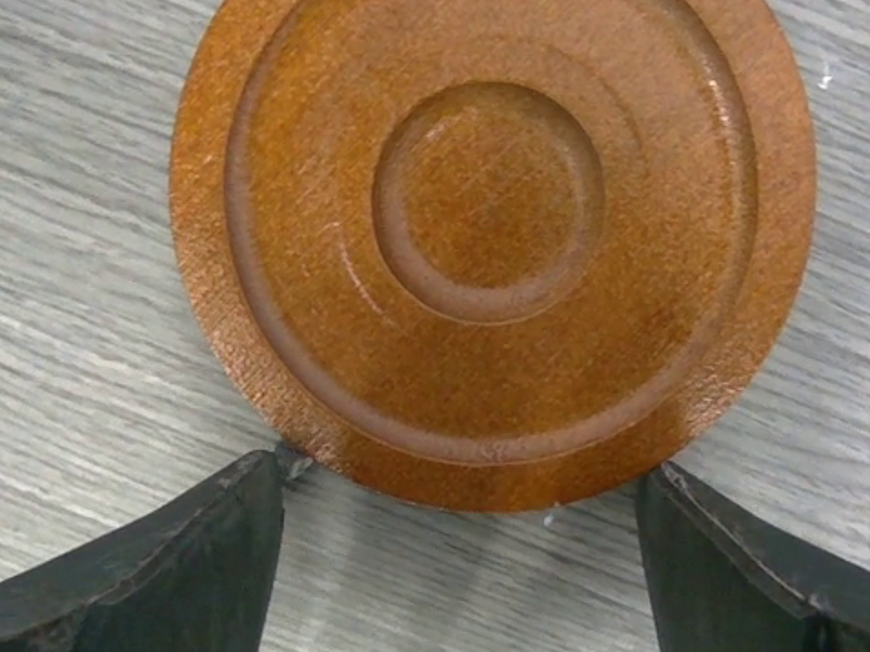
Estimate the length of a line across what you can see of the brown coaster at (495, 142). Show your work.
True size ≈ 10.9 cm
Edge pixels: (173, 223), (810, 223)
Size in the image = 810 - 173 = 637 px
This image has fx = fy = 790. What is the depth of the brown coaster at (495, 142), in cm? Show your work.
Depth = focal length * true size / size in the image = 790 * 10.9 / 637 = 13.5 cm
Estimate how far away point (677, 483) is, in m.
0.128
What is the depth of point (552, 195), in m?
0.138
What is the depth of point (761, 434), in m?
0.149
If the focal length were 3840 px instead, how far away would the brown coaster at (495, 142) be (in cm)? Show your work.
Depth = focal length * true size / size in the image = 3840 * 10.9 / 637 = 65.7 cm
